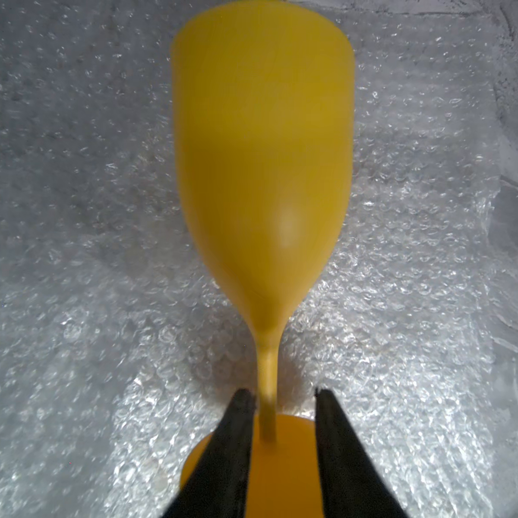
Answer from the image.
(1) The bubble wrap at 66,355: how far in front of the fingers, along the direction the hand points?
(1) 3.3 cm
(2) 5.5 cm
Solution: (2) 5.5 cm
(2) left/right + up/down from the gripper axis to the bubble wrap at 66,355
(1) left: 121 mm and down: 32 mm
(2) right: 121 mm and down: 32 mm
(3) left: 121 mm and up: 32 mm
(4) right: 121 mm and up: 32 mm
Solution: (1) left: 121 mm and down: 32 mm
